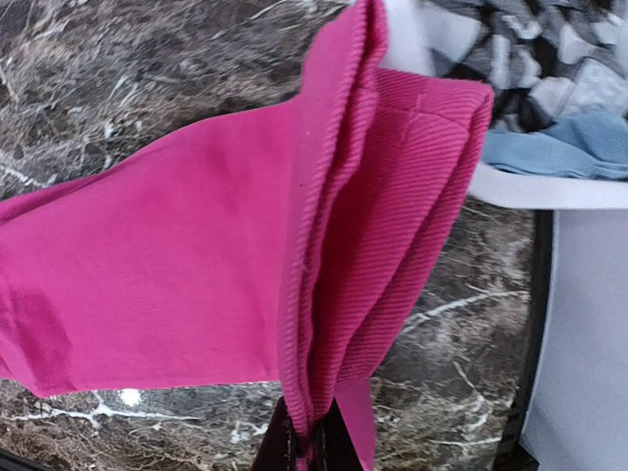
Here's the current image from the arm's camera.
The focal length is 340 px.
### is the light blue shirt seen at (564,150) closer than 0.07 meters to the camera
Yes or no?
no

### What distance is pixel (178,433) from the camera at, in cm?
26.9 centimeters

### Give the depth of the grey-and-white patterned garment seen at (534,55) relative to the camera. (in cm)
20.3 centimeters

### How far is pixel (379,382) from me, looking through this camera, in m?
0.279 meters

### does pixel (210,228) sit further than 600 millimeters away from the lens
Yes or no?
no

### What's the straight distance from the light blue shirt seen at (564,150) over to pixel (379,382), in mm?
232 millimeters

